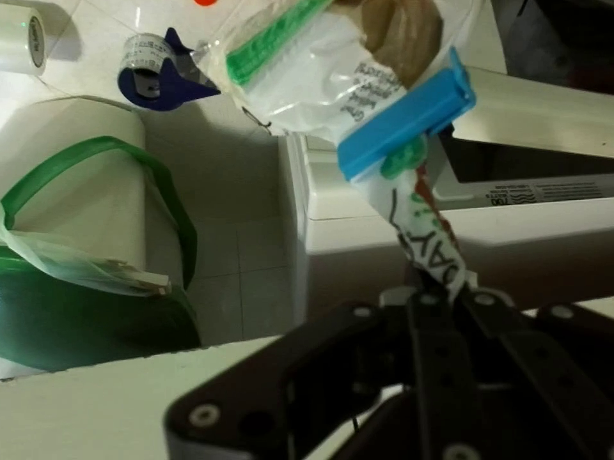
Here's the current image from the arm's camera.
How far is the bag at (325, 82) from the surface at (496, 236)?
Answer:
11.3 inches
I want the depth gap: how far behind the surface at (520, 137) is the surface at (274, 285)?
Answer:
14.4 inches
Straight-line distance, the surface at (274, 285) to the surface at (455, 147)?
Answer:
13.9 inches
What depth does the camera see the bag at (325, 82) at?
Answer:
5.3 inches
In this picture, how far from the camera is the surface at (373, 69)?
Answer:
5.2 inches
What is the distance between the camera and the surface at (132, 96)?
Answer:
18.4 inches
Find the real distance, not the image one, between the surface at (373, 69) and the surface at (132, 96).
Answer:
15.5 inches
